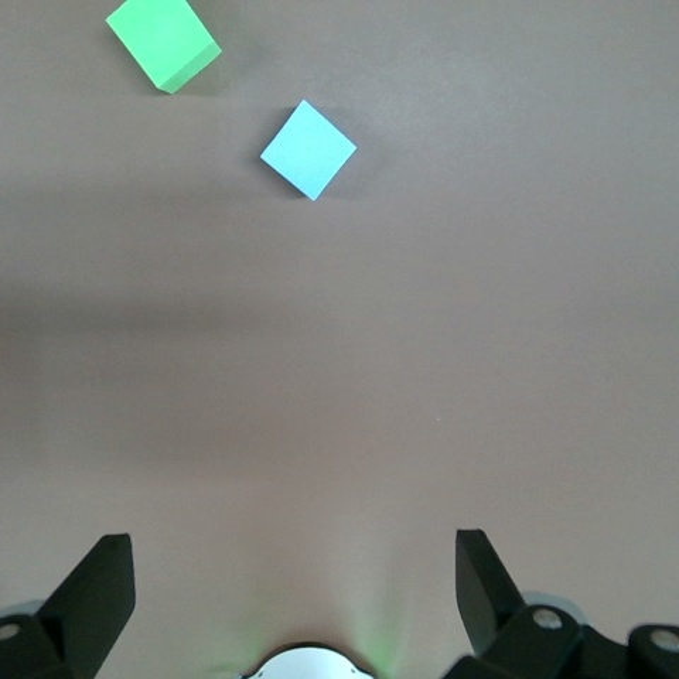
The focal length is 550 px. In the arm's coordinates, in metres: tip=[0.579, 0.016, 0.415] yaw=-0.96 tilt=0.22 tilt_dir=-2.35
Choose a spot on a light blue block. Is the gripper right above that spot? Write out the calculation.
Light blue block: pixel (310, 149)
Going straight down, the gripper lands at: (300, 268)
Error right in the picture ~ 0.011 m
Error up in the picture ~ 0.115 m
Picture right, in the arm's axes = (cos(yaw), sin(yaw)) = (cos(-0.96), sin(-0.96)) = (0.574, -0.819)
Picture up, in the arm's axes = (-sin(yaw), cos(yaw)) = (0.819, 0.574)
Move = error right * picture right + error up * picture up = 0.011 * (0.574, -0.819) + 0.115 * (0.819, 0.574) = (0.100, 0.057) m
Target = tip + move = (0.579, 0.016) + (0.100, 0.057) = (0.679, 0.073) m
Distance to move = sqrt(0.100**2 + 0.057**2) = 0.115 m
Lined up (within 0.02 m)? 0.115 >= 0.02, so no
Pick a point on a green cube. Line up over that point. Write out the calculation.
Green cube: pixel (163, 31)
Going straight down, the gripper lands at: (300, 268)
Error right in the picture ~ -0.104 m
Error up in the picture ~ 0.204 m
Picture right, in the arm's axes = (cos(yaw), sin(yaw)) = (cos(-0.96), sin(-0.96)) = (0.574, -0.819)
Picture up, in the arm's axes = (-sin(yaw), cos(yaw)) = (0.819, 0.574)
Move = error right * picture right + error up * picture up = -0.104 * (0.574, -0.819) + 0.204 * (0.819, 0.574) = (0.107, 0.202) m
Target = tip + move = (0.579, 0.016) + (0.107, 0.202) = (0.686, 0.218) m
Distance to move = sqrt(0.107**2 + 0.202**2) = 0.229 m
Already lined up (within 0.02 m)? 0.229 >= 0.02, so no
